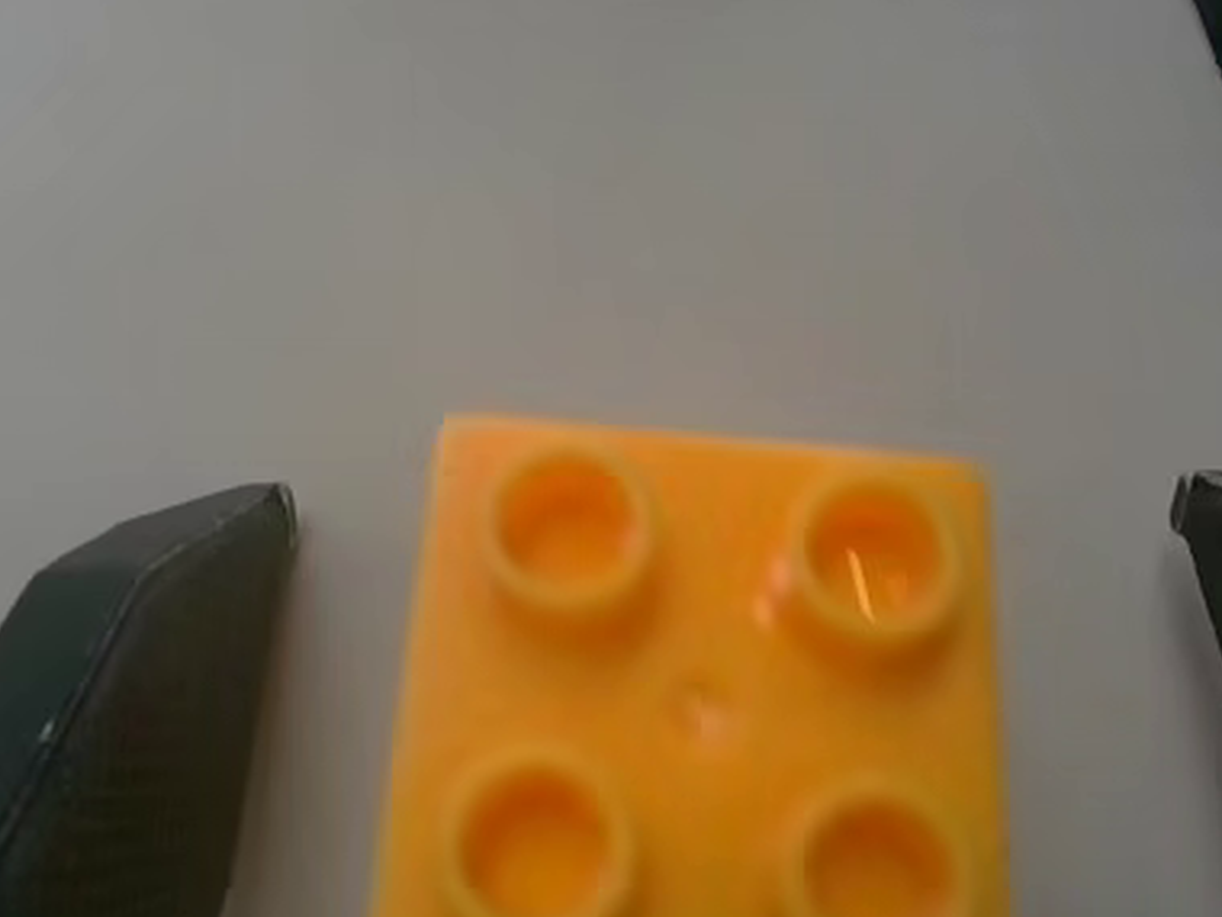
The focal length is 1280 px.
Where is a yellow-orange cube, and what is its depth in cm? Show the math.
Pixel: (693, 738)
Endpoints: (398, 714), (997, 770)
Apparent size = √((997 - 398)² + (770 - 714)²) = 602 px
Physical size ≈ 3.4 cm
Distance from the camera = focal length × physical size / apparent size = 1280 × 3.4 / 602 = 7.2 cm
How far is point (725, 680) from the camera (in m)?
0.07
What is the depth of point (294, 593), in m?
0.10
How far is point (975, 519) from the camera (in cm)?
7.6
